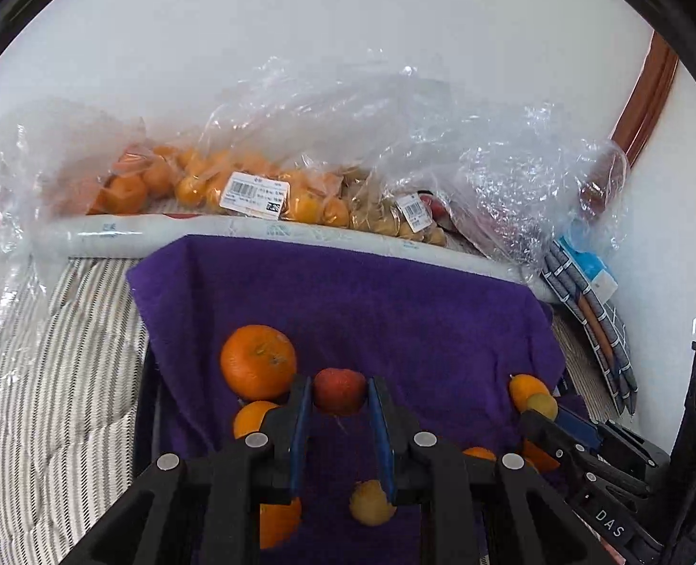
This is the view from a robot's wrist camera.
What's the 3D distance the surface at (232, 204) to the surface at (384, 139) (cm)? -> It's about 16.8 cm.
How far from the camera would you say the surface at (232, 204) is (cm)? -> Maybe 23.3 cm.
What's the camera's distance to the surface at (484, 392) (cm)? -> It's 19.0 cm away.
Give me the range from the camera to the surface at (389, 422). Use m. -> Around 0.084 m.
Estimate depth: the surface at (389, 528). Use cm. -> Looks like 11.6 cm.
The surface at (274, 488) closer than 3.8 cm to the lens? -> no
